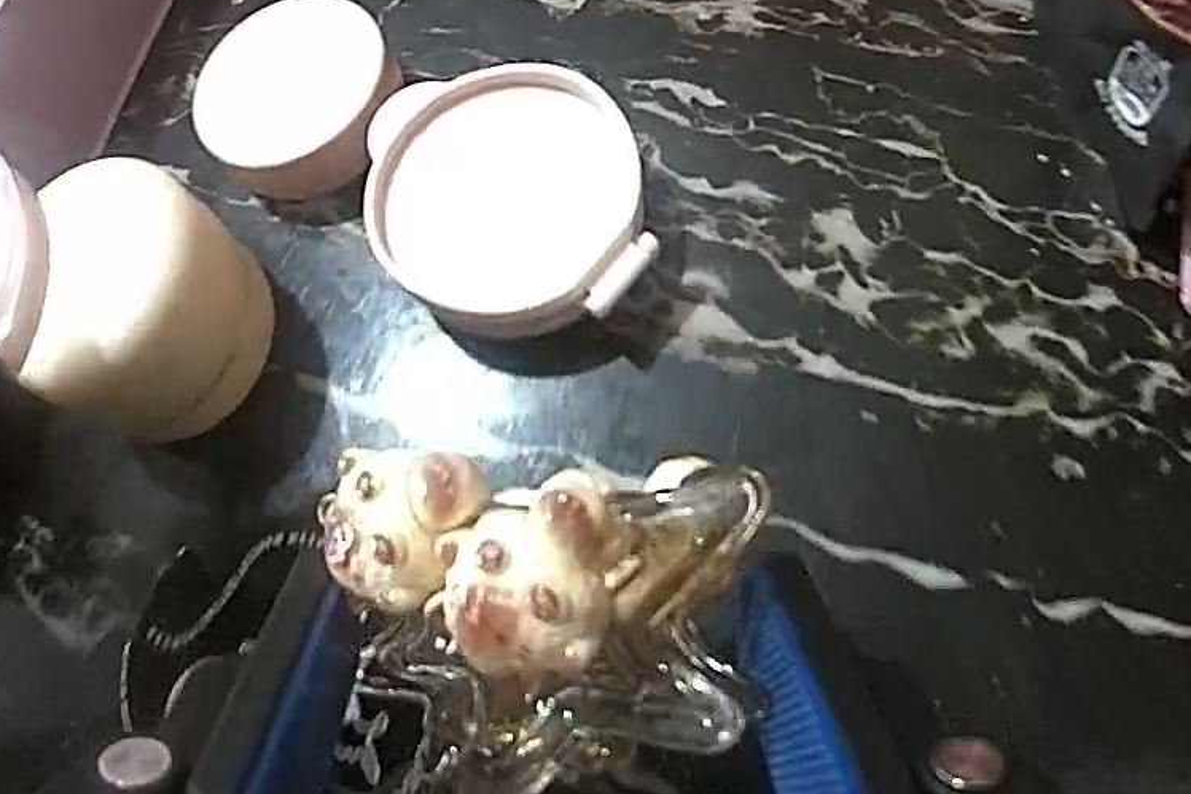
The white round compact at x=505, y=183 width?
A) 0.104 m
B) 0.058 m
B
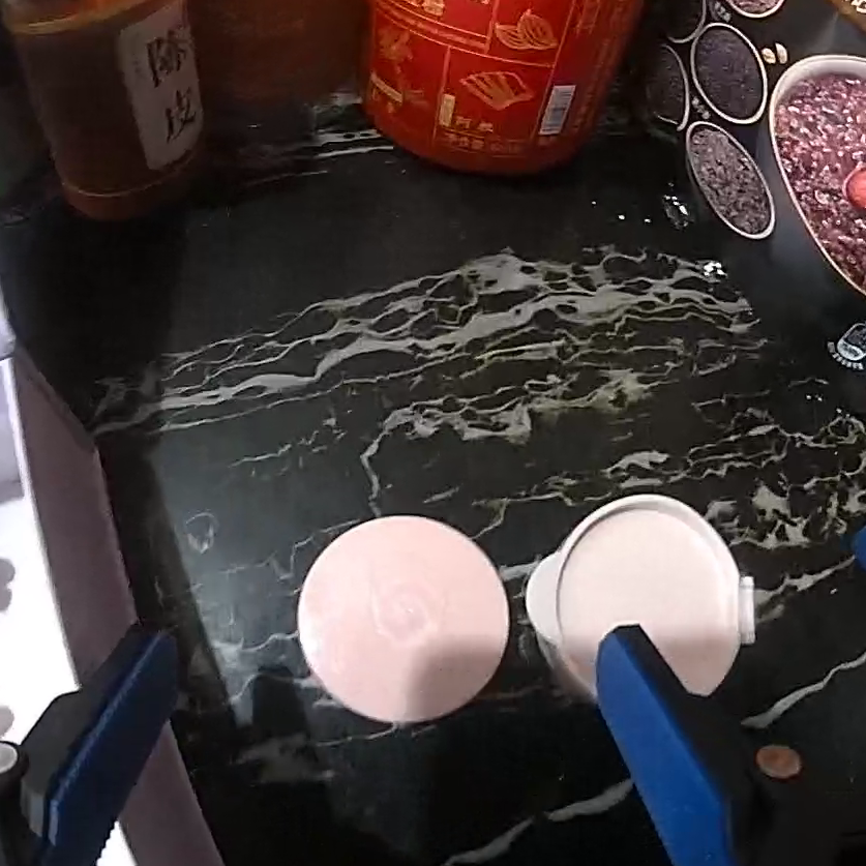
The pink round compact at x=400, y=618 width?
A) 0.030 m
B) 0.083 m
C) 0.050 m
C
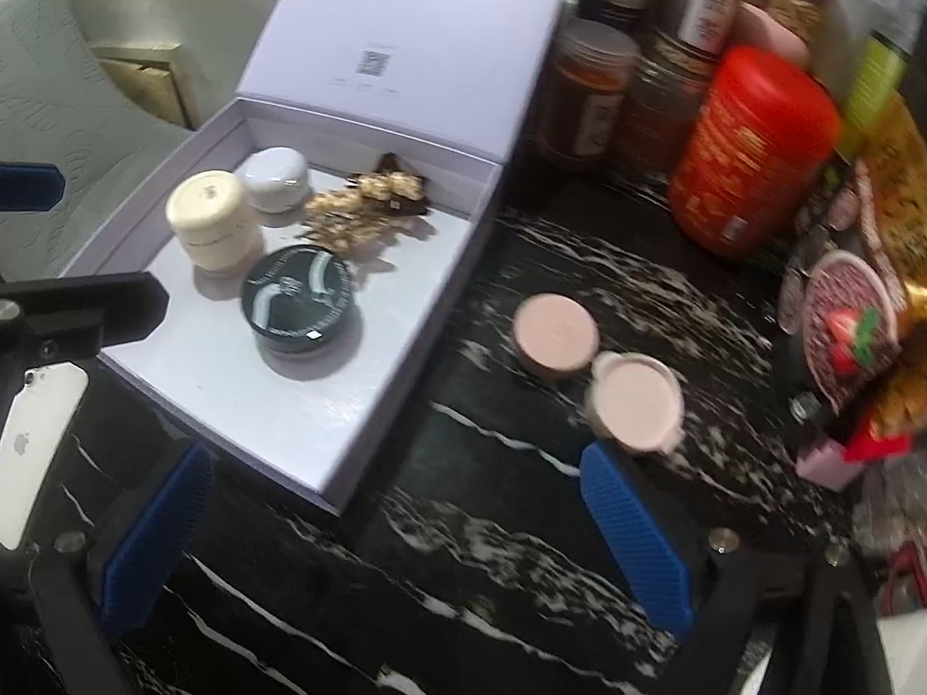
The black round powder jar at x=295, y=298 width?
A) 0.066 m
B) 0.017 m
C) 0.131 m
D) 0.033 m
A
